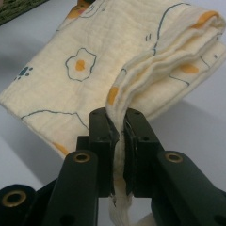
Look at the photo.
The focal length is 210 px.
From the camera, how far is the cloth near column 95, row 70?
Answer:
14.4 cm
Tell me the distance between the camera and pixel column 30, row 174.
Answer:
17.9 cm
Can you tell how far pixel column 85, row 94 is from the camera?
Answer:
13.4 cm
Work out how far pixel column 69, row 39 is from the camera's viewpoint.
Answer:
16.5 cm
